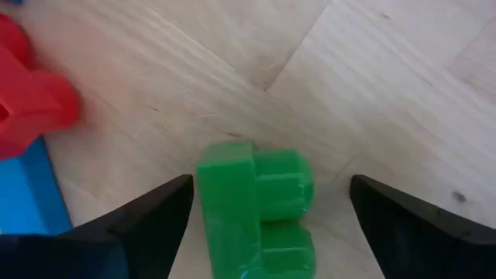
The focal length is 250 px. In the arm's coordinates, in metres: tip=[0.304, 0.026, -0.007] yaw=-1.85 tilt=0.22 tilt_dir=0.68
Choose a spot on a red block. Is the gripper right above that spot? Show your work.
Red block: pixel (39, 97)
Spot straight below the gripper: (273, 183)
Offset right in the picture ≈ -0.081 m
Offset up in the picture ≈ 0.037 m
Picture right, in the arm's axes = (cos(yaw), sin(yaw)) = (cos(-1.85), sin(-1.85)) = (-0.276, -0.961)
Picture up, in the arm's axes = (-sin(yaw), cos(yaw)) = (0.961, -0.276)
Move = offset right * picture right + offset up * picture up = -0.081 * (-0.276, -0.961) + 0.037 * (0.961, -0.276) = (0.058, 0.068) m
Goal = tip + move = (0.304, 0.026) + (0.058, 0.068) = (0.362, 0.094) m
Distance to move = sqrt(0.058^2 + 0.068^2) = 0.089 m
Lined up (within 0.02 m)? 0.089 >= 0.02, so no
